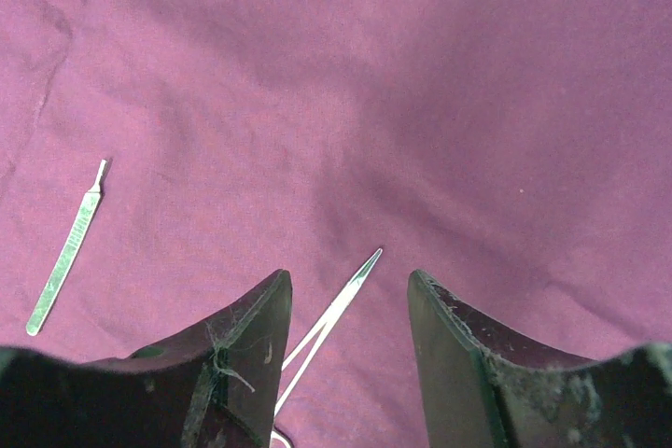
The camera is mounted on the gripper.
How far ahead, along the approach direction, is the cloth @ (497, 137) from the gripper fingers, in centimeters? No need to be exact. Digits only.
10
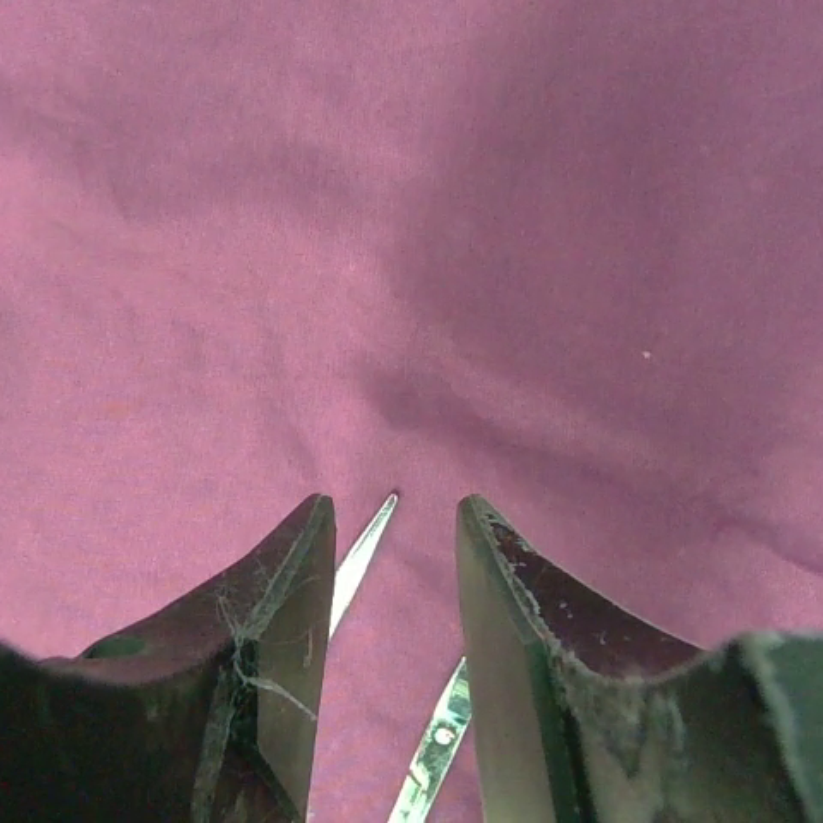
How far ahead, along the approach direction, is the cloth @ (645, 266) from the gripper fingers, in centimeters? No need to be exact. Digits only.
8
